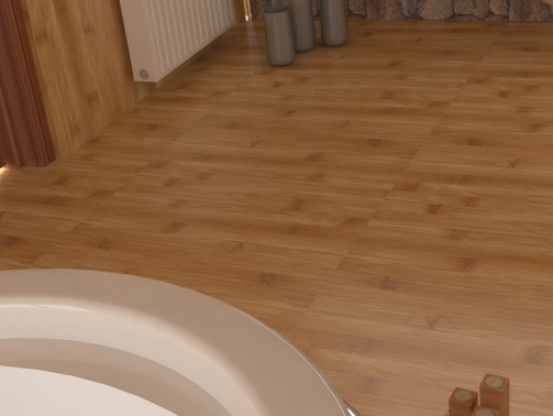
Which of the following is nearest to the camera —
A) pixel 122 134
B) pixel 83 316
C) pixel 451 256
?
pixel 83 316

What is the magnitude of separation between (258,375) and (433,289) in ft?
4.64

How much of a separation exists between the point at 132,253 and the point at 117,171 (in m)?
0.57

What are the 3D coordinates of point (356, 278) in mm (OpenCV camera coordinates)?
(197, 175, 2435)

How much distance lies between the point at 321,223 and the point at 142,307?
5.23 feet

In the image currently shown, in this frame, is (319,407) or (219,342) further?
(219,342)

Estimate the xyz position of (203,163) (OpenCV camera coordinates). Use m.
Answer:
(-0.24, -0.14, 3.14)

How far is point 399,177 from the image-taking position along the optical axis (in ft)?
9.51

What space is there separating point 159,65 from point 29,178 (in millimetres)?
703

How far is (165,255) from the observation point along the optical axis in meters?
2.64

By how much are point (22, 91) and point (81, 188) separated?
0.39 meters

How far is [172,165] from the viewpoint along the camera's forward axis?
3.16 m

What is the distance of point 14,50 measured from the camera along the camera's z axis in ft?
10.1

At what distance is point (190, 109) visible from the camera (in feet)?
11.7

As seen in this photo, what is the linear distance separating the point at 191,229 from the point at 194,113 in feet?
2.88

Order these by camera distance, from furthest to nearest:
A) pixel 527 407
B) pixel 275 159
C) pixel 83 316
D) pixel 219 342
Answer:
pixel 275 159
pixel 527 407
pixel 83 316
pixel 219 342

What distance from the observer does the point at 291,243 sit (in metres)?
2.62

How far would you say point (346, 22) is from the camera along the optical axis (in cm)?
398

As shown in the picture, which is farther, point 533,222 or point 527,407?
point 533,222

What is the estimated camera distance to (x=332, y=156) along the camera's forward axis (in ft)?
10.1

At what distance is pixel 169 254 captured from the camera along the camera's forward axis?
264 cm

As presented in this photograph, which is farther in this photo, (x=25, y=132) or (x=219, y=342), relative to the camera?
(x=25, y=132)

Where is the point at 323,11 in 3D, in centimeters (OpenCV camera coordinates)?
(19, -79, 394)
